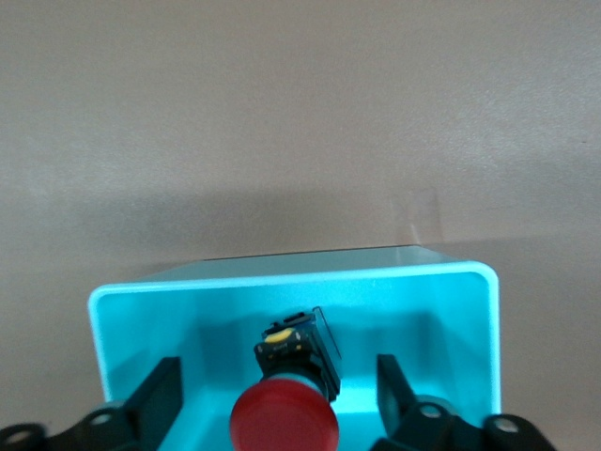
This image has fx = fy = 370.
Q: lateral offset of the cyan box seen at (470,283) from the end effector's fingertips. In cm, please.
7.4 centimeters to the right
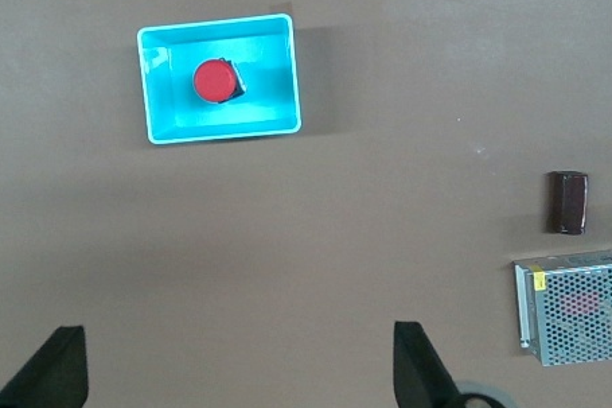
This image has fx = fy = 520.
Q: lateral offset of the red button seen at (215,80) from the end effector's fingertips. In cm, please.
4.5 centimeters to the left
